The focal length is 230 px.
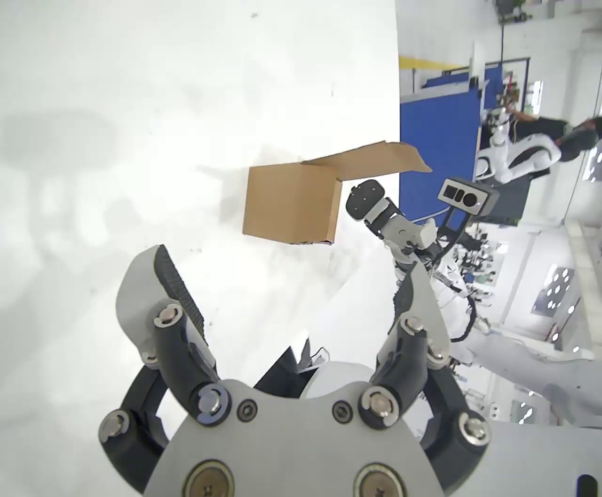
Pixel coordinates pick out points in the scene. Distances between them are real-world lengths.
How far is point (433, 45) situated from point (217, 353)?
4065mm

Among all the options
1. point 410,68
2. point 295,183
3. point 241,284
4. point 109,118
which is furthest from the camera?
point 410,68

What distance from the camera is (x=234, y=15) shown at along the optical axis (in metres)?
0.214

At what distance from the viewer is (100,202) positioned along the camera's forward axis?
0.552 feet

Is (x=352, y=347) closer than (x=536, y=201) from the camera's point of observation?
Yes

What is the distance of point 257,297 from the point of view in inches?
12.41

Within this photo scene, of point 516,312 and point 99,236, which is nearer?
point 99,236

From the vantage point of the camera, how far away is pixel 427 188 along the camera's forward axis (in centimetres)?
110.0

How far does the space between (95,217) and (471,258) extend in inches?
306.86

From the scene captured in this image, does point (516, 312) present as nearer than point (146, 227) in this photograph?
No

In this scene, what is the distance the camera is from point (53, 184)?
14.5 centimetres

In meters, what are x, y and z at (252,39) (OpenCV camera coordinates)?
(-0.045, -0.236, 0.233)

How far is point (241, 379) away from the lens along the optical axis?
1.046 feet

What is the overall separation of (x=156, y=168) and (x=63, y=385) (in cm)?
19.6

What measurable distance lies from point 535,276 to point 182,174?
7.792 meters

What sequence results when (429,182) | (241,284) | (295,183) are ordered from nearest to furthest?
(295,183), (241,284), (429,182)

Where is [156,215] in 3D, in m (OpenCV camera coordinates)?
(-0.124, -0.036, 0.201)

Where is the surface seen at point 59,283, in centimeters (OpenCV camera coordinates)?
(-17.4, 2.1, 15.7)

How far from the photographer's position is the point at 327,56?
1.062ft

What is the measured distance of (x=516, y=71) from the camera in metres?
2.638

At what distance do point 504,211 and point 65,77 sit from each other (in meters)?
6.463

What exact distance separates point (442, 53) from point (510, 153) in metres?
2.251

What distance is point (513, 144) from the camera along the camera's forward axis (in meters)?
1.803
